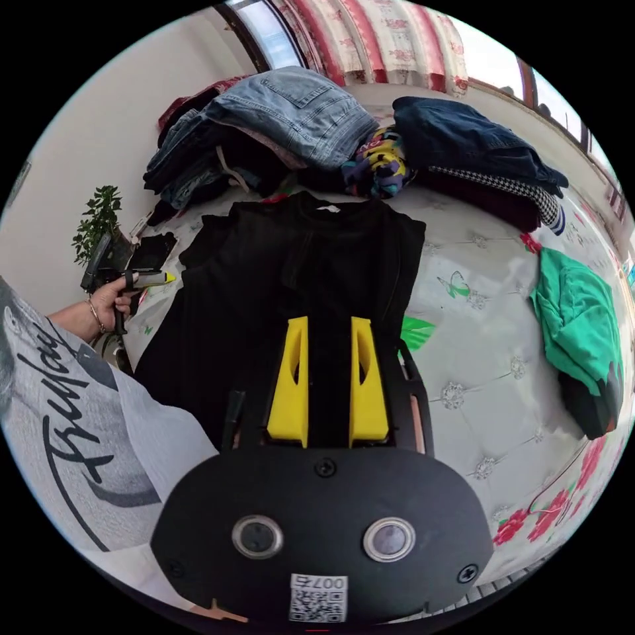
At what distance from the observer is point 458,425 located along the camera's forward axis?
169 mm

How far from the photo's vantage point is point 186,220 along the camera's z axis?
60.7 centimetres

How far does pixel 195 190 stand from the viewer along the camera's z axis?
0.537m

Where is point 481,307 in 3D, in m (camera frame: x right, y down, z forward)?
(0.245, -0.023, 0.211)

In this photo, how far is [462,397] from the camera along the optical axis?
0.180 metres

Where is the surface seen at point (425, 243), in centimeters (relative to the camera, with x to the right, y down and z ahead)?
(19.2, -14.1, 27.5)

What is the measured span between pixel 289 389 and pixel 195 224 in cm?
76.1

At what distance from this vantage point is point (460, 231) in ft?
0.871

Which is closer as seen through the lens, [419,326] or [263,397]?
[263,397]

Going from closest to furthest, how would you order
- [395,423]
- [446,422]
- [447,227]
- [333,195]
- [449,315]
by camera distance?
1. [395,423]
2. [446,422]
3. [449,315]
4. [447,227]
5. [333,195]

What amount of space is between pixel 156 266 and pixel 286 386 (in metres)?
0.700

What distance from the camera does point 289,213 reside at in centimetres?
36.9

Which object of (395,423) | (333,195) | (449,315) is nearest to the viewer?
(395,423)

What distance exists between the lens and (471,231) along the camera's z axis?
0.259 meters

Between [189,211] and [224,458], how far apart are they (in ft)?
3.239

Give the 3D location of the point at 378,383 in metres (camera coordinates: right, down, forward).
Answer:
(0.027, 0.026, 0.075)

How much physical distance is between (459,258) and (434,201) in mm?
171

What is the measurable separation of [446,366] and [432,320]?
2.52 inches

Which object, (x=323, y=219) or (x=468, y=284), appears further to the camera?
(x=323, y=219)

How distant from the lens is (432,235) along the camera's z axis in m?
0.276

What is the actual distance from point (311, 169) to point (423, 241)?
0.325 meters

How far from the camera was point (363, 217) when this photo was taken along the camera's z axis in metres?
0.312

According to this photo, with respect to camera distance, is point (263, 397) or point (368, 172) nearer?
point (263, 397)
